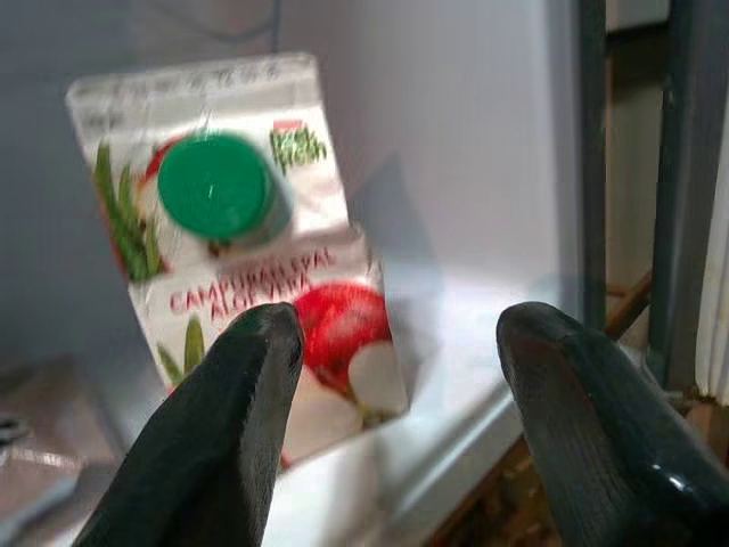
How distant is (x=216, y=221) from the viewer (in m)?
0.129

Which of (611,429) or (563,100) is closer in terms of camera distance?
(611,429)

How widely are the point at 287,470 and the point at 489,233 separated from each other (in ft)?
0.406

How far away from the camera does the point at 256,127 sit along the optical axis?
137 mm

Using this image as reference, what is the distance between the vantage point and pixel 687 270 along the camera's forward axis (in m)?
0.152

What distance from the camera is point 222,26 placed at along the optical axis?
0.857ft

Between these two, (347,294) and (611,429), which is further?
(347,294)

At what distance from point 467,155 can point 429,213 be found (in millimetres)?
39

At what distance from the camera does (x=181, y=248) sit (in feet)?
0.456

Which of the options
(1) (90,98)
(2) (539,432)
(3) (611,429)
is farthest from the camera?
(1) (90,98)

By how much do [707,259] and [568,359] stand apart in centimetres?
10.7

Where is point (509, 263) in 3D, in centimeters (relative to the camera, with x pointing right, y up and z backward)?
(6.0, 0.4, -20.0)

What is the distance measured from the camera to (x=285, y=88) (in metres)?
0.136

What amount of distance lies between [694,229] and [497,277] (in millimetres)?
79

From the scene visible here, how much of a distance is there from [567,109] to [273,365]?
0.138 metres

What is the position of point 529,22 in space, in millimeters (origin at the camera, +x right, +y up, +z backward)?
(52, 83, -152)

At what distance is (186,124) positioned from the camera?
13.1 centimetres

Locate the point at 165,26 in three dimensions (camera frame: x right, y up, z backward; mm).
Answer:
(-116, 141, -262)

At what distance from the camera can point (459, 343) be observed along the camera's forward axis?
0.666 feet

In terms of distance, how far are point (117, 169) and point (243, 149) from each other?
0.036 meters

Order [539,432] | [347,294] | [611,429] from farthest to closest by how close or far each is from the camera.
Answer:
[347,294], [539,432], [611,429]

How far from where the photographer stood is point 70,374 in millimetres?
227

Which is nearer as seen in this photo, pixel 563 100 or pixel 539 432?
pixel 539 432
